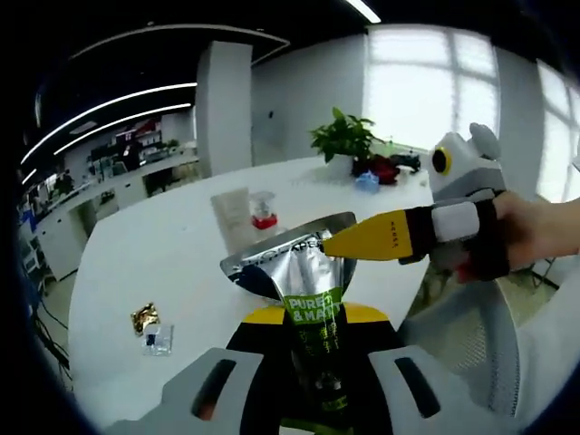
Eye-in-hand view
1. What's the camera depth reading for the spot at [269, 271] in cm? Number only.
11.6
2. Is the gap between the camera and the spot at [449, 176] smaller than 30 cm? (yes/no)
Yes.
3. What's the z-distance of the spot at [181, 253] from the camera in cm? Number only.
40.7
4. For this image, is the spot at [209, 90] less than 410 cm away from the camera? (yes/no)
Yes.
